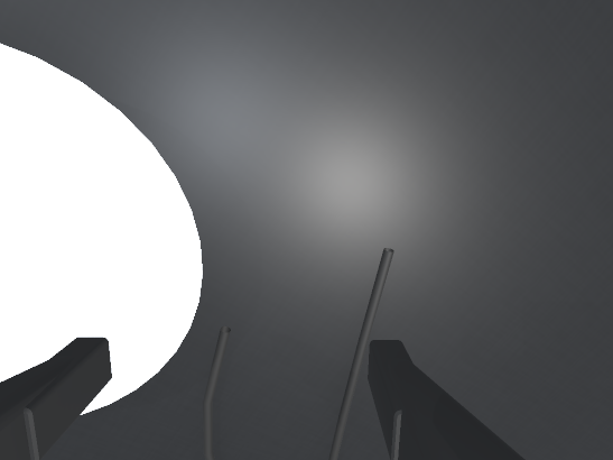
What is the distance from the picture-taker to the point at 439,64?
140 mm

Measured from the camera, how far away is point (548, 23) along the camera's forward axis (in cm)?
14.1

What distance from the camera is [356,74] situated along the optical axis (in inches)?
5.40

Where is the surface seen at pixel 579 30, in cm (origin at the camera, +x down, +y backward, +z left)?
(-8.4, -14.3, -11.5)

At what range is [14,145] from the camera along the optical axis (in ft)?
0.411

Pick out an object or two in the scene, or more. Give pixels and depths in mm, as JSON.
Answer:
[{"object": "plate", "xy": [58, 227], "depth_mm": 138}]

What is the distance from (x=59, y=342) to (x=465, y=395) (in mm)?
217

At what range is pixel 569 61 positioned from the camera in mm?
147

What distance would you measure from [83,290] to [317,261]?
0.101m

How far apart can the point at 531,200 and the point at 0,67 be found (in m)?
0.215

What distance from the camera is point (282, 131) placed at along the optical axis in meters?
0.141

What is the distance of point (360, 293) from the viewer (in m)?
0.174

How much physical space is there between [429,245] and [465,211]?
2.3 cm

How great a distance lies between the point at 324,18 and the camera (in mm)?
128

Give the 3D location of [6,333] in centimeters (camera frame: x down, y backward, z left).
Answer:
(4.4, -14.9, 12.7)
